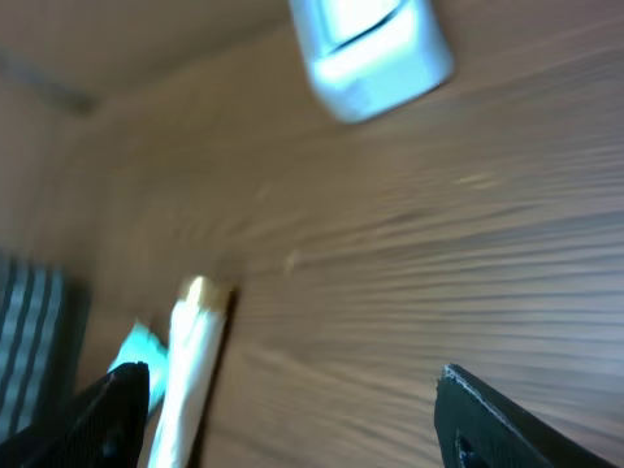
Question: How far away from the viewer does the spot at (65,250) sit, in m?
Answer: 0.70 metres.

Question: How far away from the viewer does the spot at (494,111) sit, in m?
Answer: 0.31 metres.

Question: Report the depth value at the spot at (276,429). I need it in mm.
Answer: 341 millimetres.

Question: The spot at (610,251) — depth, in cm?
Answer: 24 centimetres.

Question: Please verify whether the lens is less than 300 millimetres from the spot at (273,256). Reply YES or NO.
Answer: NO.

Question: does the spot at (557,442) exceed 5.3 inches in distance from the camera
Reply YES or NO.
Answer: NO.

